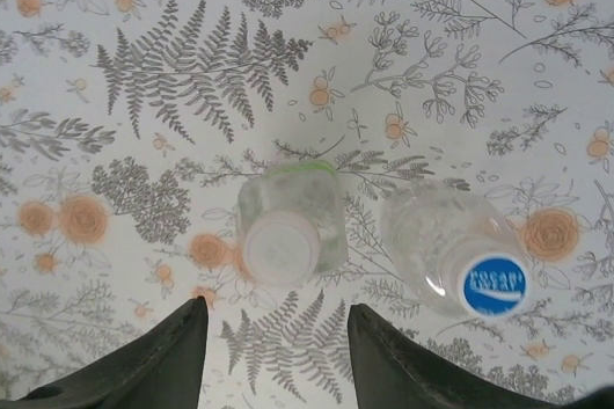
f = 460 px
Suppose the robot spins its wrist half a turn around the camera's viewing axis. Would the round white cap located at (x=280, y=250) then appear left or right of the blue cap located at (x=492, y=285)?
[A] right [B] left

A

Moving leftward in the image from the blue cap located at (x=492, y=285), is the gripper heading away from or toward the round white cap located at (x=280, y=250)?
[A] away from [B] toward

B

